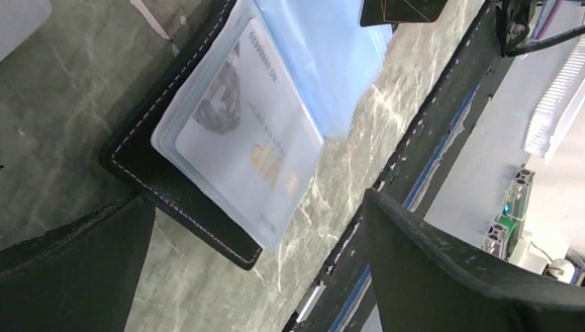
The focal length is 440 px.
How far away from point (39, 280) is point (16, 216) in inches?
2.02

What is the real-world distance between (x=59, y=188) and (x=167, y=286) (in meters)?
0.070

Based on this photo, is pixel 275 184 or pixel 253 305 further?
pixel 253 305

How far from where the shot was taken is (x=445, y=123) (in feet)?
1.242

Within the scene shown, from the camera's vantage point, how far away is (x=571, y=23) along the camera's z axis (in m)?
0.576

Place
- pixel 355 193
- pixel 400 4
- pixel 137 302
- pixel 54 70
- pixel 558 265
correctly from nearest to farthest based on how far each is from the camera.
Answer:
pixel 54 70 < pixel 137 302 < pixel 400 4 < pixel 355 193 < pixel 558 265

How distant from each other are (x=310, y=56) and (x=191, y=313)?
4.90 inches

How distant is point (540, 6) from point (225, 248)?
0.435 m

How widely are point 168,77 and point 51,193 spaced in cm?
4.8

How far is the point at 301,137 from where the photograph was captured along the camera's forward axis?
0.641 feet

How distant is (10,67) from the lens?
0.338 feet

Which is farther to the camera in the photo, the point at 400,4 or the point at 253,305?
the point at 253,305

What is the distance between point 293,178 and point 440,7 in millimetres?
121

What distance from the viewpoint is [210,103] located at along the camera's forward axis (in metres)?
0.142

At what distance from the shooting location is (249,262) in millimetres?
195

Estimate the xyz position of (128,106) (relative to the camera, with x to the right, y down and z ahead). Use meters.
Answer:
(-0.051, -0.018, 0.133)

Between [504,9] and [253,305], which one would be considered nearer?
[253,305]

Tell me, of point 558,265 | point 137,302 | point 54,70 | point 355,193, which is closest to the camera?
point 54,70

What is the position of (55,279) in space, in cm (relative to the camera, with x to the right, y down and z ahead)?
(-4.6, 2.2, 8.3)

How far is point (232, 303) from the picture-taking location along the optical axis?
22.0cm

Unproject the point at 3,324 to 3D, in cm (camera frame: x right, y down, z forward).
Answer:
(-4.6, 2.5, 6.7)

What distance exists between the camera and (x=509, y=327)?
0.192 ft

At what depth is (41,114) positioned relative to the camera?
0.371 feet
